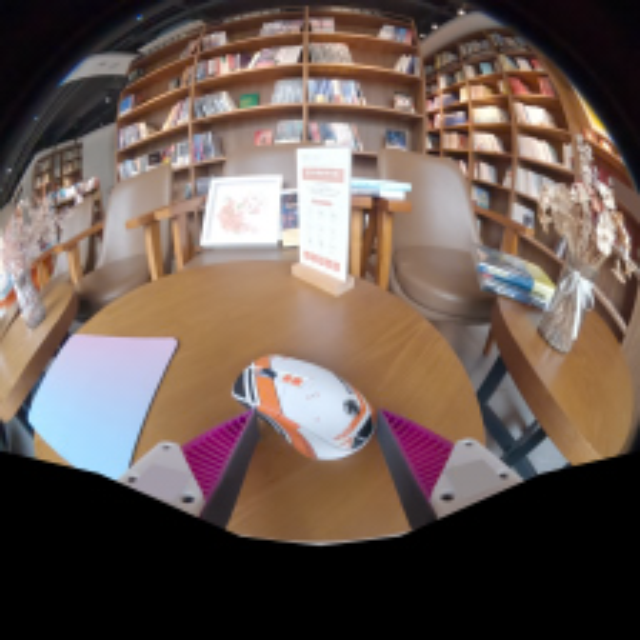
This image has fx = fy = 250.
Prompt: how far is it the spot at x=430, y=410 to the spot at x=487, y=350
Measure in centimeters. Answer in a sentence.
Response: The distance is about 101.7 centimetres.

Prompt: how far is it the spot at x=135, y=201 to the spot at x=444, y=298
Measure in centimeters. Answer in a sentence.
Response: The distance is about 129.6 centimetres.

Prompt: how far is it the spot at x=458, y=230 to the spot at x=235, y=515
Measure in centimeters. Answer in a sentence.
Response: The distance is about 112.8 centimetres.

Prompt: Depth reading at the spot at x=187, y=458 in centimeters? Answer in a sentence.
Response: The depth is 8.7 centimetres.

